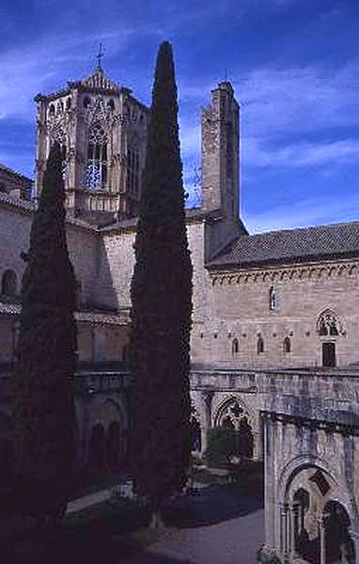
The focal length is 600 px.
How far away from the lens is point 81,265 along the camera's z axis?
116ft

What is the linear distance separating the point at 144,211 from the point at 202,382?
35.0ft

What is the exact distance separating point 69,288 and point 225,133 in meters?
20.5

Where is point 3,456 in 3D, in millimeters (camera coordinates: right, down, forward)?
(-5877, 5814, 19953)

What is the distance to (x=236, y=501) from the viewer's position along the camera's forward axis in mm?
20281

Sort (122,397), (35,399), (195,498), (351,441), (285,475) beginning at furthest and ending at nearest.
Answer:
1. (122,397)
2. (195,498)
3. (35,399)
4. (285,475)
5. (351,441)

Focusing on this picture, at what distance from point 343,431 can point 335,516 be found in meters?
3.70

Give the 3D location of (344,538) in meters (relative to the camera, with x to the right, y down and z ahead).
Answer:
(3.70, 5.74, 13.41)

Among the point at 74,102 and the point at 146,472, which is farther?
the point at 74,102

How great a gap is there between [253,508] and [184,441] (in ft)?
13.3

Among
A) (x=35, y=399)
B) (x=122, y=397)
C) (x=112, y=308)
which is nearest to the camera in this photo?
(x=35, y=399)

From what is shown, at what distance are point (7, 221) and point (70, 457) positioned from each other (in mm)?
16165

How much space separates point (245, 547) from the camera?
50.4ft

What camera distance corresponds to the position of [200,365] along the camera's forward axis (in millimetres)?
32062

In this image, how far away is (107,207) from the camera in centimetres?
4088

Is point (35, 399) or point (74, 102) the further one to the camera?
point (74, 102)

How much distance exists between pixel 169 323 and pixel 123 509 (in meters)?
6.00

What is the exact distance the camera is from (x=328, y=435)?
36.9 ft

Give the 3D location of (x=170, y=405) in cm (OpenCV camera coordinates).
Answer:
(-26, 359, 1738)

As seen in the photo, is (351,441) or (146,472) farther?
(146,472)

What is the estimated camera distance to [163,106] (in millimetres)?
18734

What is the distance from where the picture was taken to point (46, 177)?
1733cm

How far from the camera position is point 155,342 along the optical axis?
1769 centimetres
